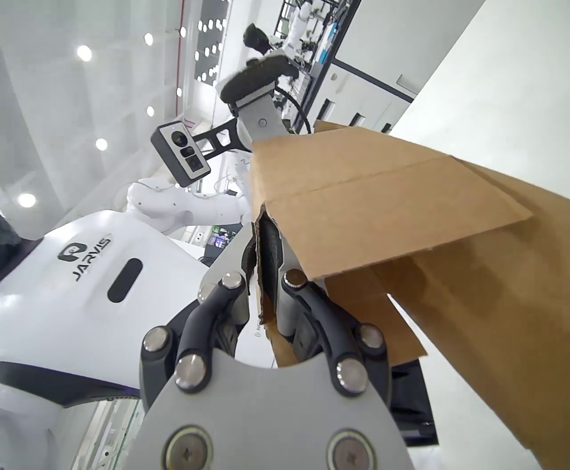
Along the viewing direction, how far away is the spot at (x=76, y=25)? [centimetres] 258.2
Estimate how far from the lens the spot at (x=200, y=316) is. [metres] 0.072
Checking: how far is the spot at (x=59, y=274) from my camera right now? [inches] 10.3
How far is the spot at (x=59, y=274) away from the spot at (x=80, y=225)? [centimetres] 9.7
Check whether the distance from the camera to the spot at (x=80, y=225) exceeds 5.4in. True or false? True
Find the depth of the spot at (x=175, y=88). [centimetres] 510.9
